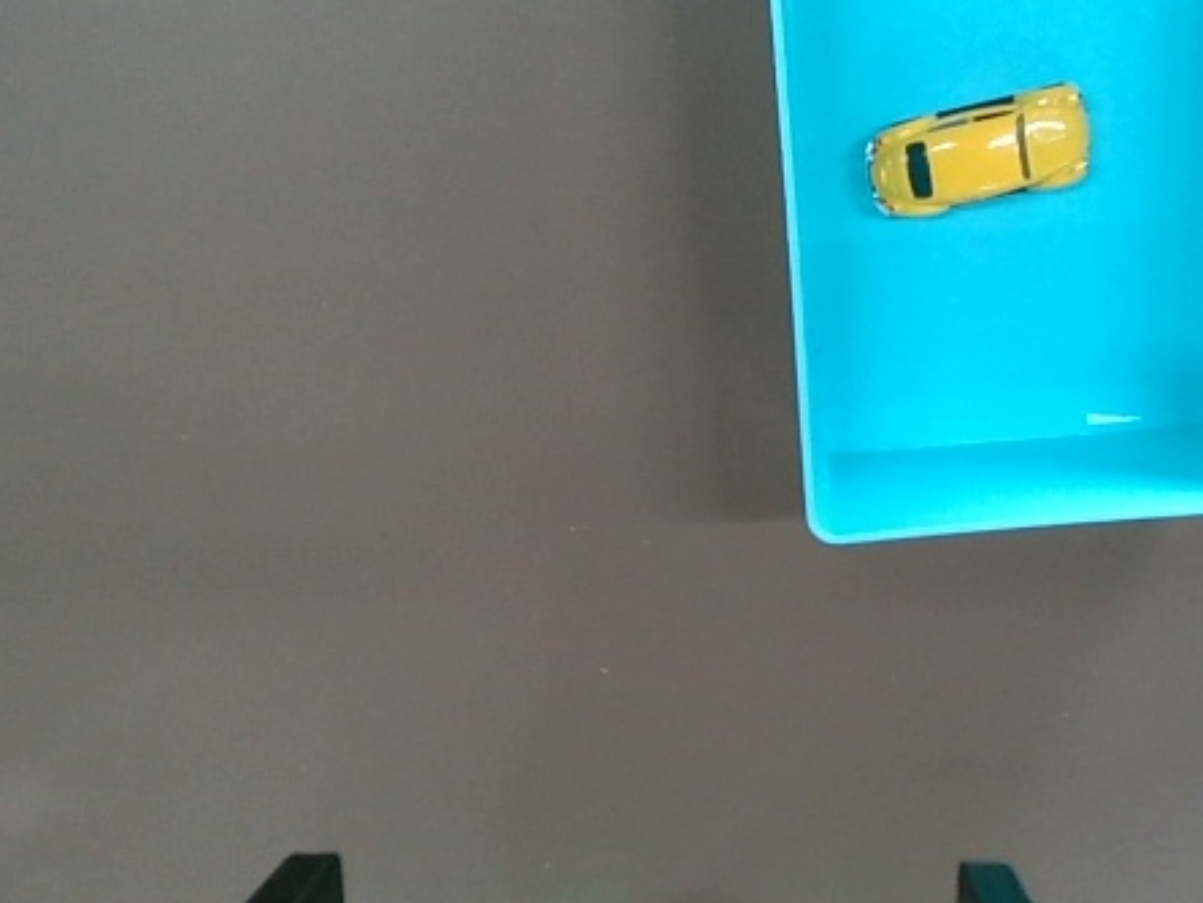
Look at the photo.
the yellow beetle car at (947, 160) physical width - 44 mm.
